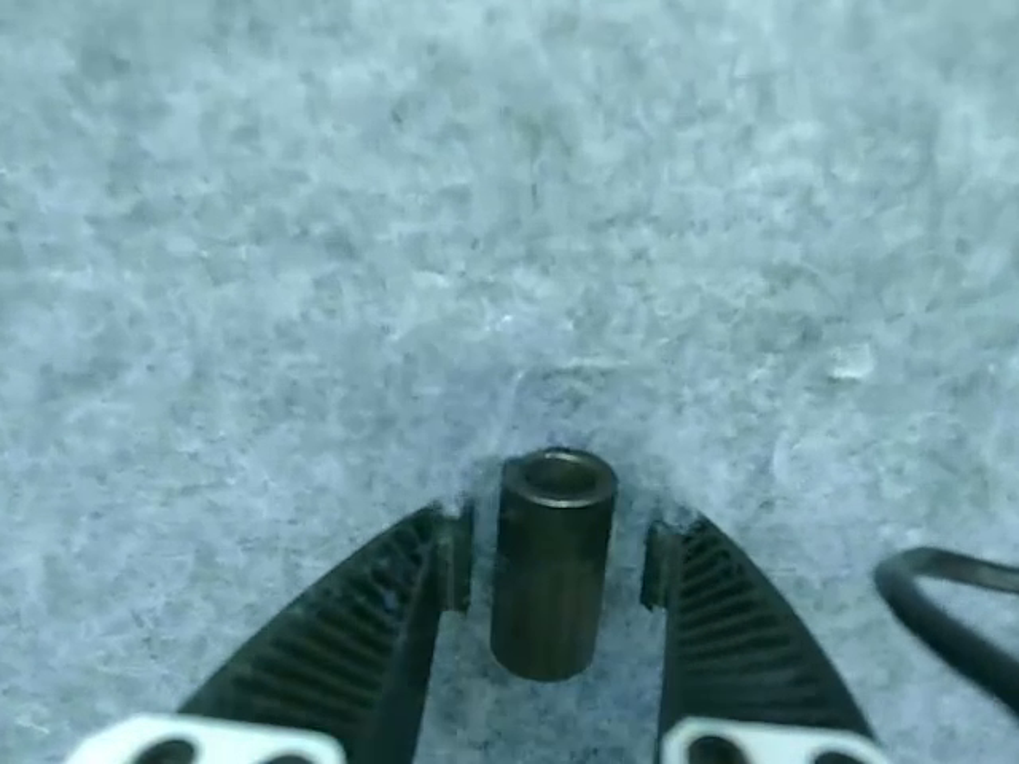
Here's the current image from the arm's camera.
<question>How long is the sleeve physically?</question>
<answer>I make the sleeve about 3.9 cm.</answer>
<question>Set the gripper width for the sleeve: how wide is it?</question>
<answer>I'd estimate 1.8 cm.</answer>
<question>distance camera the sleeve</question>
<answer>I'd say 10.8 cm.</answer>
